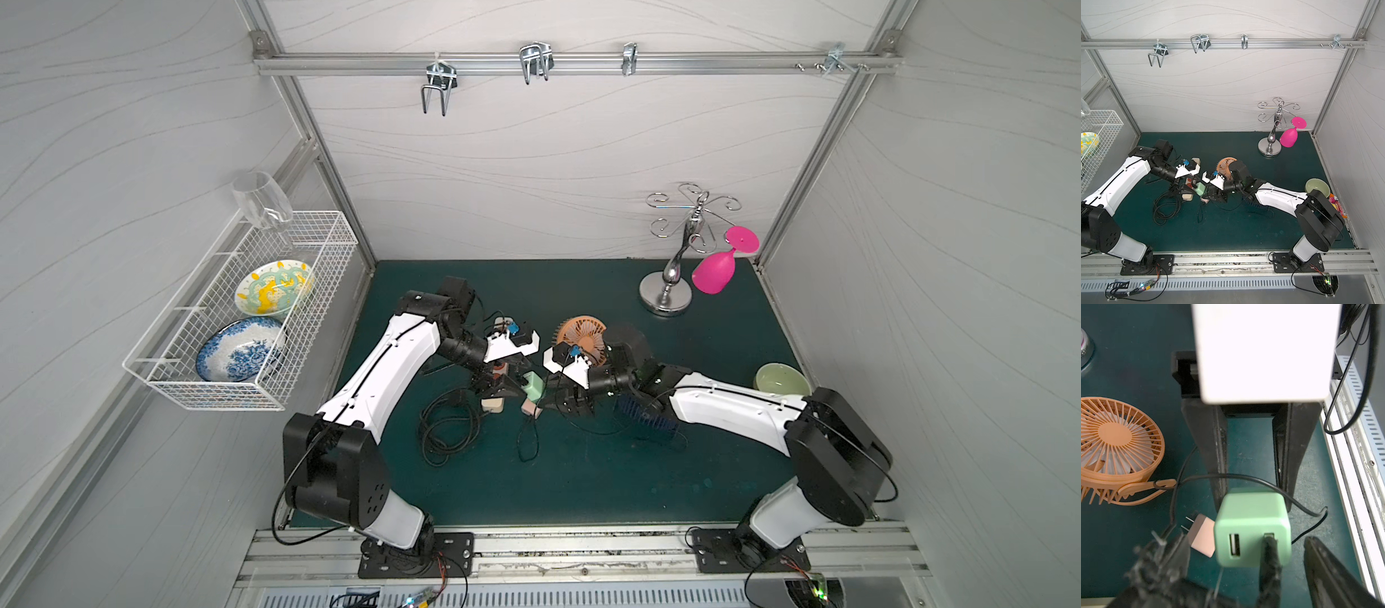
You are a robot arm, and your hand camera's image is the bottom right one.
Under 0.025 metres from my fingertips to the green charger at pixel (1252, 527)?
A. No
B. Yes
B.
